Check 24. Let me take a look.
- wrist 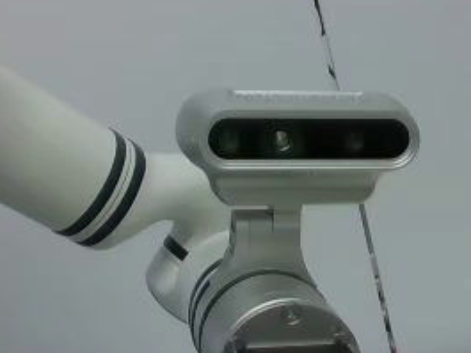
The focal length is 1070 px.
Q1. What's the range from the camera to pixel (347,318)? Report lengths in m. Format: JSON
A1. {"value_m": 0.856}

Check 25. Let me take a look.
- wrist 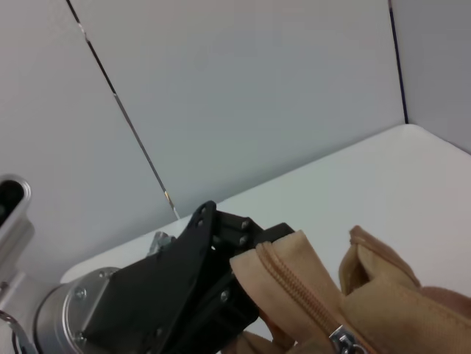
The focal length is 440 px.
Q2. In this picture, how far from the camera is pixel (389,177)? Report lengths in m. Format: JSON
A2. {"value_m": 0.617}

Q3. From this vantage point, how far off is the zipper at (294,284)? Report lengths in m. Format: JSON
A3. {"value_m": 0.174}

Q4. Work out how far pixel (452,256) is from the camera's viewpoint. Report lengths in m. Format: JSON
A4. {"value_m": 0.474}

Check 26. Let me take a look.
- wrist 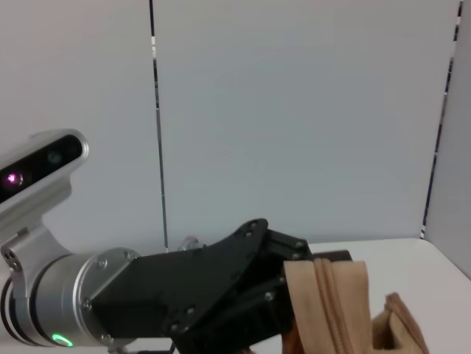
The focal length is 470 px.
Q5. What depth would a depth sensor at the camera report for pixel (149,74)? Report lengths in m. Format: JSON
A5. {"value_m": 0.630}

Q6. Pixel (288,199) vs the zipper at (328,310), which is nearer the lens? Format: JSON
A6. {"value": "zipper at (328,310)"}

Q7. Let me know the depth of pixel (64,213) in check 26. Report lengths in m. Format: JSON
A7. {"value_m": 0.693}

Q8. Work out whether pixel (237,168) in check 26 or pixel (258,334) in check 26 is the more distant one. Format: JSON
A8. {"value": "pixel (237,168) in check 26"}

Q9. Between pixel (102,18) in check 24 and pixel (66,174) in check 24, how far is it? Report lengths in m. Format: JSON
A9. {"value_m": 0.310}

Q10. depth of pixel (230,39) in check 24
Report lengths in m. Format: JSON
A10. {"value_m": 0.838}

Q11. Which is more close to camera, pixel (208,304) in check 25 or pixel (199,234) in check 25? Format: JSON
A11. {"value": "pixel (208,304) in check 25"}

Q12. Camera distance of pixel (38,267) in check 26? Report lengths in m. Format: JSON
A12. {"value_m": 0.303}

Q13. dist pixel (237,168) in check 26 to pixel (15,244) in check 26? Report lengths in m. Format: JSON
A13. {"value_m": 0.424}

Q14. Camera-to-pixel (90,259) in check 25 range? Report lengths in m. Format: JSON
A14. {"value_m": 0.683}

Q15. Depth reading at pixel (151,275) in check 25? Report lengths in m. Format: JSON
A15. {"value_m": 0.239}

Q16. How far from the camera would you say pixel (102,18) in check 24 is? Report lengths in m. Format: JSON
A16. {"value_m": 0.839}

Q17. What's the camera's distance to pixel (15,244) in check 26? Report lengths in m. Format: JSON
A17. {"value_m": 0.296}

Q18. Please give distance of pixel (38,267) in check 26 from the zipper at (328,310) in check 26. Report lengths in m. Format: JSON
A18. {"value_m": 0.194}

